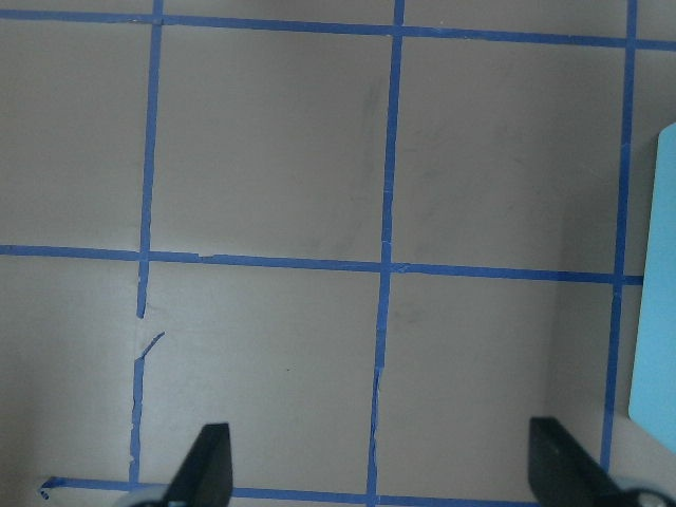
Operator: is the camera less than 14 inches away from the spot at pixel column 498, row 377
Robot: no
Operator: Depth of the spot at pixel column 92, row 407 from the viewer?
Robot: It's about 19.9 inches away.
Operator: Estimate depth: the spot at pixel column 129, row 35.
Robot: That's 19.5 inches.
